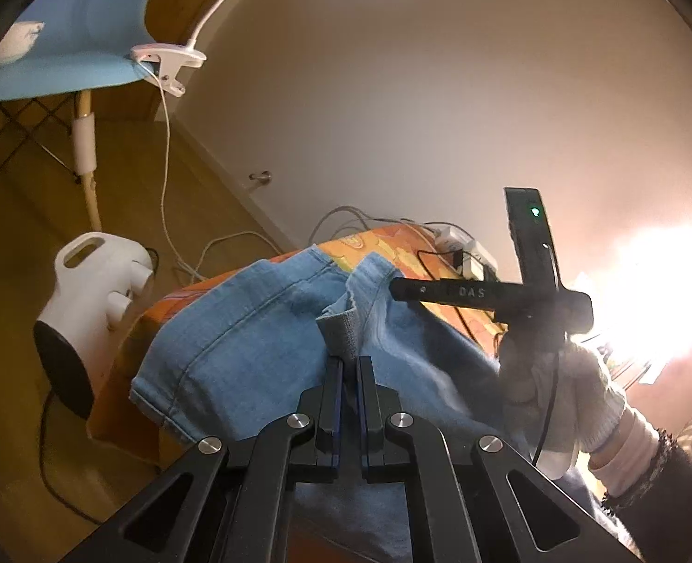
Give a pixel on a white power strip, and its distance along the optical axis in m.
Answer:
[466,256], 0.545 m

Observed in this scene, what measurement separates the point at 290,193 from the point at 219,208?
0.24 metres

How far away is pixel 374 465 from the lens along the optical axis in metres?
0.06

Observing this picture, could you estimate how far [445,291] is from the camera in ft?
0.69

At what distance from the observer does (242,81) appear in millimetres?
788

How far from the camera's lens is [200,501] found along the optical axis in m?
0.04

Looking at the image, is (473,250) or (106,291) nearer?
(106,291)

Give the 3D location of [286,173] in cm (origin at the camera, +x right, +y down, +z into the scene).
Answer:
(-17.9, -32.4, 79.9)

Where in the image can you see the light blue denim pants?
(243,335)

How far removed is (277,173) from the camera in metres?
0.81

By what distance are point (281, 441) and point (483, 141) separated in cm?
68.4

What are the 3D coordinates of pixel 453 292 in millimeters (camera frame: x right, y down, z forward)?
(83, 9, 208)

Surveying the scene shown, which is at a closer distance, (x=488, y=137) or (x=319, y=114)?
(x=488, y=137)

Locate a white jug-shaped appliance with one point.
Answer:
(92, 302)

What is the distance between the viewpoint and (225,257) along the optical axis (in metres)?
0.70

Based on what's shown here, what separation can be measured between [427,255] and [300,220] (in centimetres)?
43.7

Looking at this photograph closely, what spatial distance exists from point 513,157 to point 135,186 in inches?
41.23

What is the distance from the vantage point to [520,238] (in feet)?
0.58

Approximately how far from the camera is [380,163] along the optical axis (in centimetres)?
66.8

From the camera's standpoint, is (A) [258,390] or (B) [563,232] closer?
(A) [258,390]
